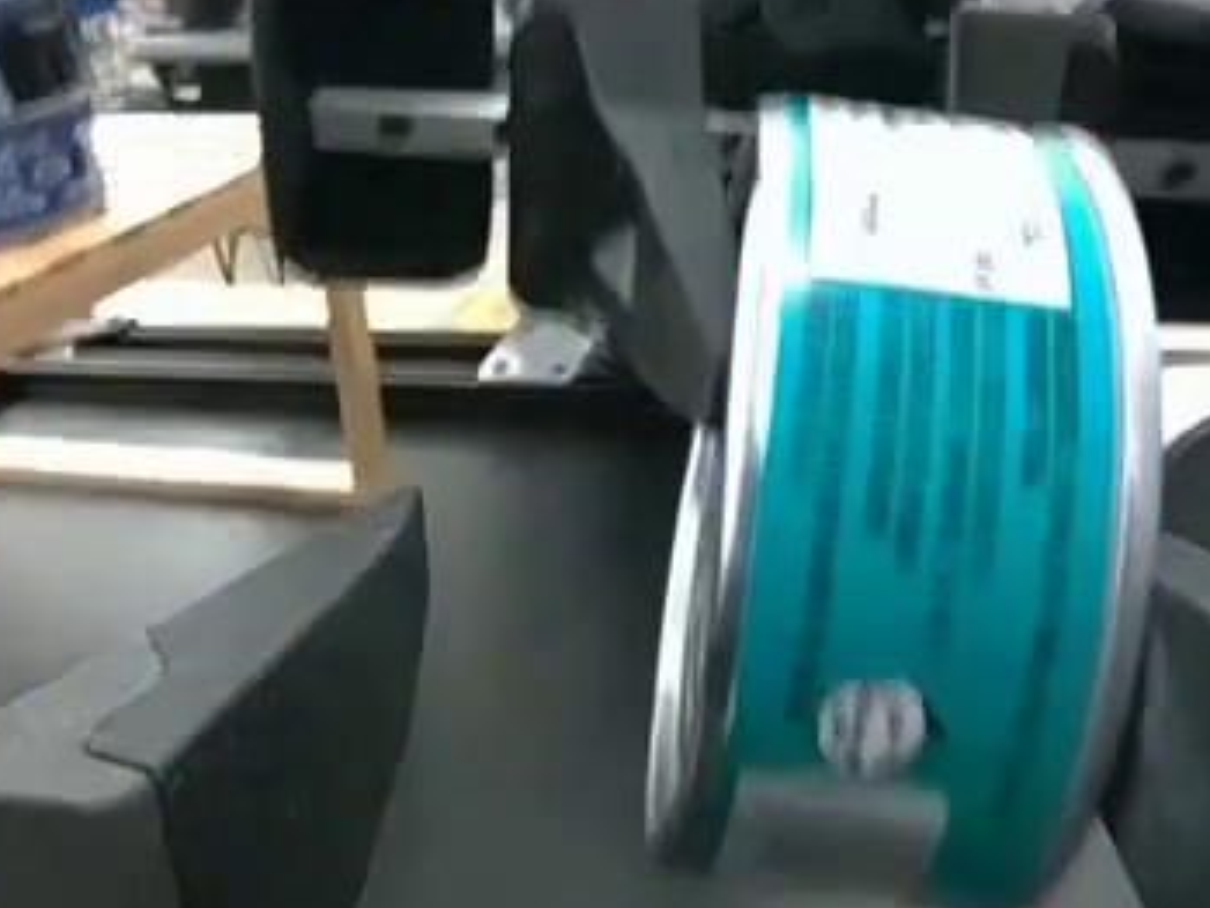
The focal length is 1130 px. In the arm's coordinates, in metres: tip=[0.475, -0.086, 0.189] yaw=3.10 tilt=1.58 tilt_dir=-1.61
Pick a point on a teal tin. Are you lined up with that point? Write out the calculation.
Teal tin: pixel (913, 525)
Where the gripper would land if lowered straight down: (730, 539)
Gap right in the picture ≈ 0.011 m
Gap up in the picture ≈ -0.026 m
Picture right, in the arm's axes = (cos(yaw), sin(yaw)) = (cos(3.10), sin(3.10)) = (-0.999, 0.042)
Picture up, in the arm's axes = (-sin(yaw), cos(yaw)) = (-0.042, -0.999)
Move = gap right · picture right + gap up · picture up = 0.011 · (-0.999, 0.042) + (-0.026) · (-0.042, -0.999) = (-0.010, 0.026) m
Goal = tip + move = (0.475, -0.086) + (-0.010, 0.026) = (0.465, -0.060) m
Length of the move = √((-0.010)² + 0.026²) = 0.028 m
Lined up (within 0.02 m)? 0.028 ≥ 0.02, so no
